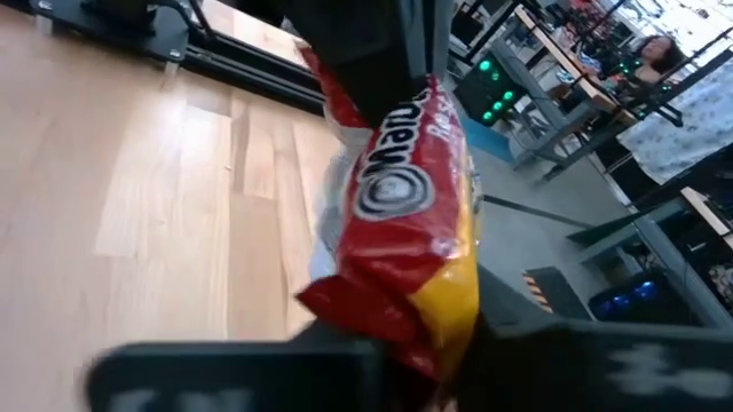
**From the camera's point of view, is point (690, 208) or point (247, 353) farther away?**
point (690, 208)

**is point (548, 240) closer than 20 feet to the camera**
yes

**How much distance separates the camera from point (552, 245)? A rough figure will do.**
9 feet

**Please compare point (426, 200) and point (690, 268) and say which is nearer to the camera.**
point (426, 200)

**How much distance lies between point (247, 353) and point (690, 208), point to point? A rough figure will do.**
10 feet

**Tell me if point (86, 355) is nearer to the camera than 2 feet.**
yes

